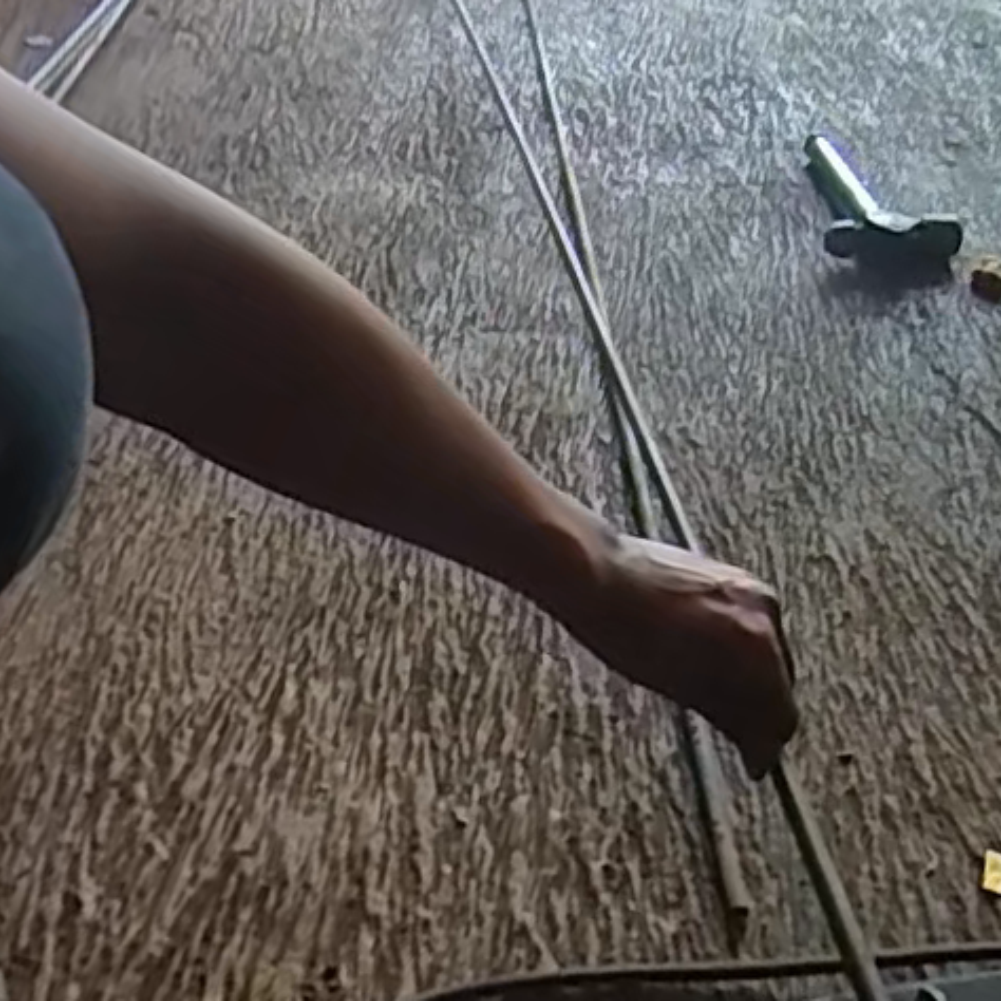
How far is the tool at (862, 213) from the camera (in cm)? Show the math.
Edge pixels: (803, 147), (962, 243)
True size across the view ≈ 19.7 cm
Size in pixels = sqrt((962 - 803)^2 + (243 - 147)^2) = 186 px
Focal length ≈ 1200 px
Depth = focal length * true size / size in pixels = 1200 * 19.7 / 186 = 127.1 cm
